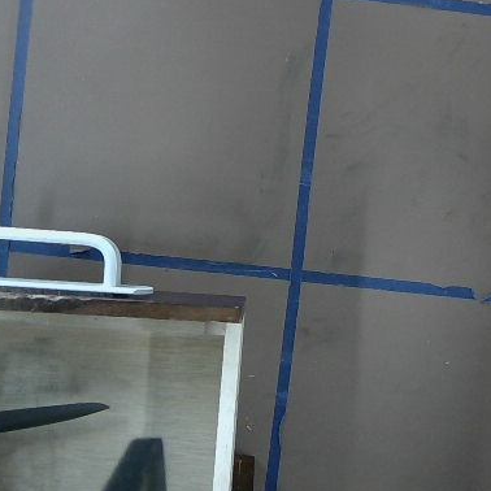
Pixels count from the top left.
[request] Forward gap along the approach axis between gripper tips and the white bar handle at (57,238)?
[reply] Approx. 18.5 cm.
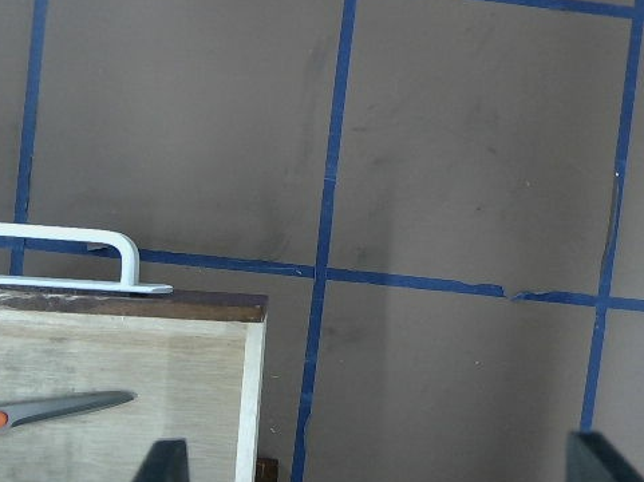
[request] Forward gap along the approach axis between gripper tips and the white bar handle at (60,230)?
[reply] Approx. 18.4 cm.
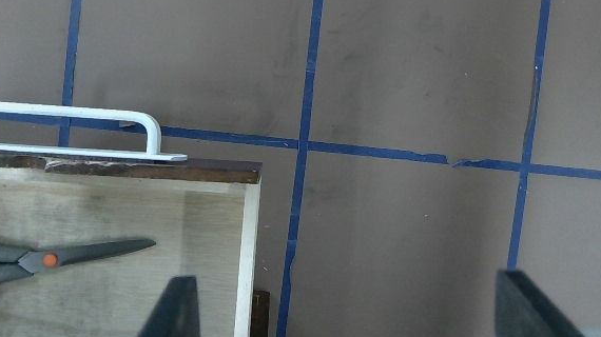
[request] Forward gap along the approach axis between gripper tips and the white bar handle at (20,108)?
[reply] Approx. 30.3 cm.
